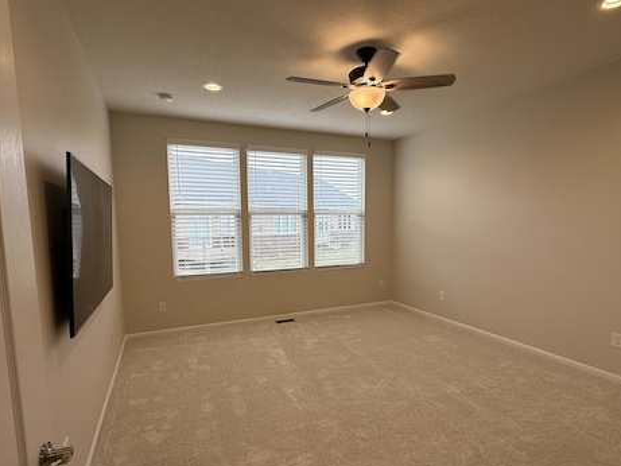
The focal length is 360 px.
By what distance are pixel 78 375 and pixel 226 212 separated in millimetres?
2892

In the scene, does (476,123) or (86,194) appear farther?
(476,123)

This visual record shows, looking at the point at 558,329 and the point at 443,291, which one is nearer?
the point at 558,329

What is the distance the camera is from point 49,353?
1.45 meters

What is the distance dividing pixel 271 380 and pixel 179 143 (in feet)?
9.71

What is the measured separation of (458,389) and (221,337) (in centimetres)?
265

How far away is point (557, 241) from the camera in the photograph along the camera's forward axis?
3311 mm

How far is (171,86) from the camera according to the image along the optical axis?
3.33m

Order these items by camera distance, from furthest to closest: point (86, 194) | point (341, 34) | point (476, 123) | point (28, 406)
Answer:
point (476, 123), point (341, 34), point (86, 194), point (28, 406)

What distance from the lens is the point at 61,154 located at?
194 cm

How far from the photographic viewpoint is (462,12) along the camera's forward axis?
222 cm

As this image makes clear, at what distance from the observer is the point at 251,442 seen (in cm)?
216

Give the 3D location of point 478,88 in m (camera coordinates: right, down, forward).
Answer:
(1.59, -1.34, 3.43)

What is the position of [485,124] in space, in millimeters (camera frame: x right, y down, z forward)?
(1964, -1190, 4040)

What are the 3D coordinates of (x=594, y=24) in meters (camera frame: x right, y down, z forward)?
(1.82, -1.32, 2.35)

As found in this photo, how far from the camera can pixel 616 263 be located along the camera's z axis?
113 inches

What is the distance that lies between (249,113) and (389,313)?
10.7ft

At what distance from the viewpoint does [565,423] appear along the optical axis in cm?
226

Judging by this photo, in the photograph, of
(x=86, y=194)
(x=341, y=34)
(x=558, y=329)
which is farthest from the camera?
(x=558, y=329)

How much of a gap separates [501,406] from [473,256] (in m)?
2.04

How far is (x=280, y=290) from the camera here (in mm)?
4899

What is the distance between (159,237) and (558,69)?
433cm

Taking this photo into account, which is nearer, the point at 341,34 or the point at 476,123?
the point at 341,34
